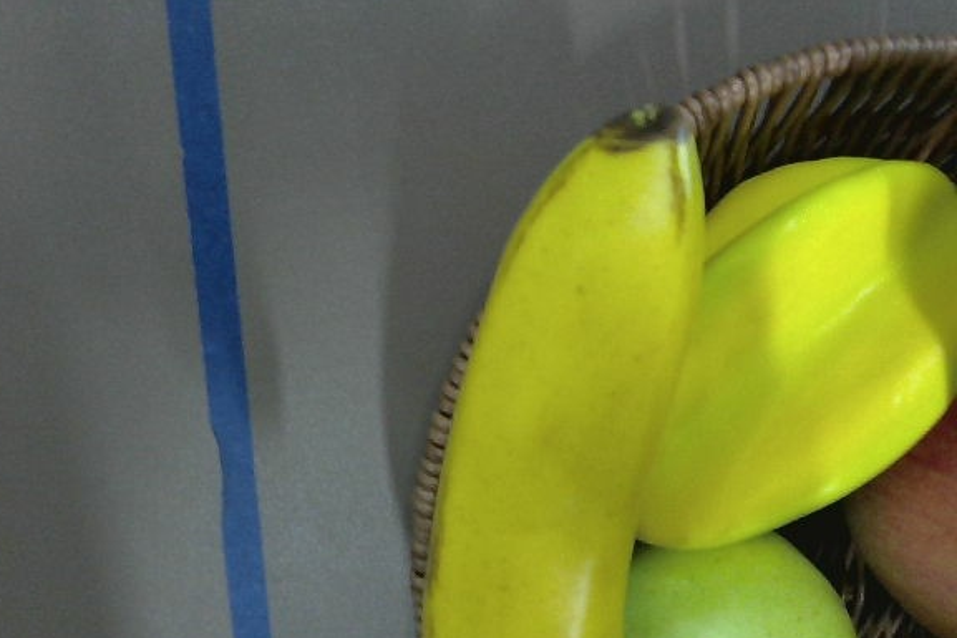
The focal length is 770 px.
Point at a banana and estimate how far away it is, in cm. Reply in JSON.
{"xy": [571, 373], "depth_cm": 13.0}
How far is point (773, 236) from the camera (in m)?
0.15
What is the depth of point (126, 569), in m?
0.20
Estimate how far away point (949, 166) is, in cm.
20.5
